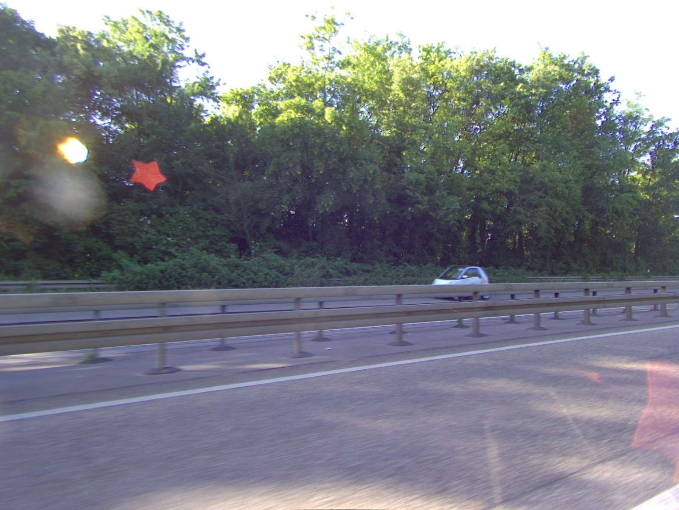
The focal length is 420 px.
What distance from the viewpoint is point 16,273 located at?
18.0m

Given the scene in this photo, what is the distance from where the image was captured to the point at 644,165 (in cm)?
4447

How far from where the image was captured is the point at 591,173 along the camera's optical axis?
3601 centimetres

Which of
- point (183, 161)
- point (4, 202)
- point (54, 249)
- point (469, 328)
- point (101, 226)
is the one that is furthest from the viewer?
point (183, 161)

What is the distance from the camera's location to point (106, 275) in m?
17.3

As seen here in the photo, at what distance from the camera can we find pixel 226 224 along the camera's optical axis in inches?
900

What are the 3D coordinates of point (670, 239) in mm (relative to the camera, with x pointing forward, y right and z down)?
(48874, 39301, -1766)

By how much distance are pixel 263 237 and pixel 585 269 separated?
32037 millimetres

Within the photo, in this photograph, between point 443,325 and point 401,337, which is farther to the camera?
point 443,325

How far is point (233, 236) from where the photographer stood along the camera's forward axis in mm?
24150

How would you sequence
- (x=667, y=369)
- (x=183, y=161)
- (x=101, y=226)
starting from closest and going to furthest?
(x=667, y=369) → (x=101, y=226) → (x=183, y=161)

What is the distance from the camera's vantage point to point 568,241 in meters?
38.7

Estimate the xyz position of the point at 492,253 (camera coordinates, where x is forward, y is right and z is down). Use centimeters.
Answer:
(3411, 1255, -11)

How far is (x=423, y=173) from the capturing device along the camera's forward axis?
2691 cm

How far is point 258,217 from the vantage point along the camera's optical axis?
931 inches

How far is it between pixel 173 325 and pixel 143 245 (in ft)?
55.8

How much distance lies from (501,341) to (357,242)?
21.2m

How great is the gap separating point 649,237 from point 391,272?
35.9 meters

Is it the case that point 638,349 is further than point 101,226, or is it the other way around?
point 101,226

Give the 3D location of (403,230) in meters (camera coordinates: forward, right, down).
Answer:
(28.70, 4.41, -1.59)

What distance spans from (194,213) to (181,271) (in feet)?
16.0

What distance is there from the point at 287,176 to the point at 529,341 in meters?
18.5

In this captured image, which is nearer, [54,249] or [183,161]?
[54,249]
